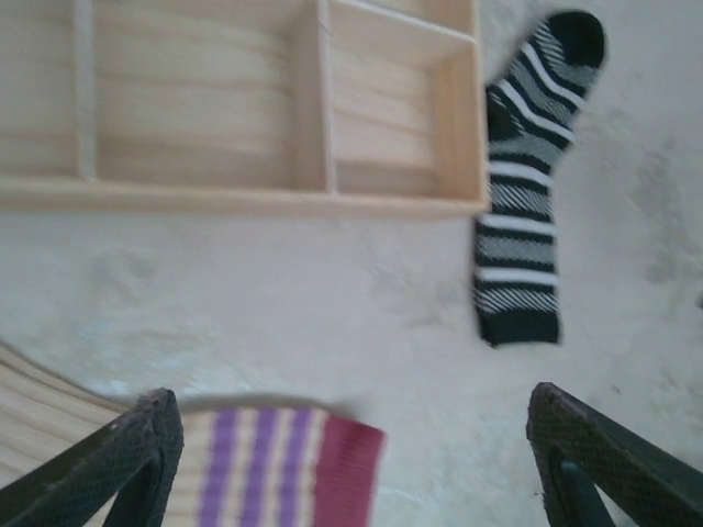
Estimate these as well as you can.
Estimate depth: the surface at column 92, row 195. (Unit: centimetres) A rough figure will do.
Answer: Roughly 18 centimetres from the viewpoint.
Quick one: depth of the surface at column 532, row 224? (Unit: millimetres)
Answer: I'd estimate 349 millimetres.
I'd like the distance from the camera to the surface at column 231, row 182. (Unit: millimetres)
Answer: 246 millimetres.
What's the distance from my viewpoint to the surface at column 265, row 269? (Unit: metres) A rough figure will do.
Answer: About 0.26 metres from the camera.
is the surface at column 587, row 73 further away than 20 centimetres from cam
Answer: yes
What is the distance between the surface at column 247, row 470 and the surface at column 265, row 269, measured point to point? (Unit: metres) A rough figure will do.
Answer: I get 0.11 metres.
